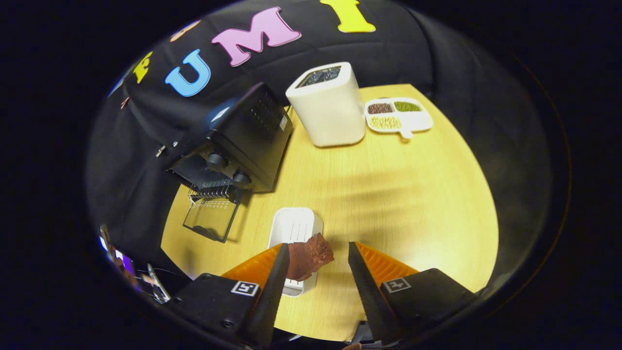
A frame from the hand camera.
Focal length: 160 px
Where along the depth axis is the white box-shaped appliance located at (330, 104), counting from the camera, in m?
0.245

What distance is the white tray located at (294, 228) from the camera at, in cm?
26.1

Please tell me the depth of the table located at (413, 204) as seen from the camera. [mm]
223

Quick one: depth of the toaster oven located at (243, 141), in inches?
10.0

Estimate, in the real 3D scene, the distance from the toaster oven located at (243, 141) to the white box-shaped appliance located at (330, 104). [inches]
6.7

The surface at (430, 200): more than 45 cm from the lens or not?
No

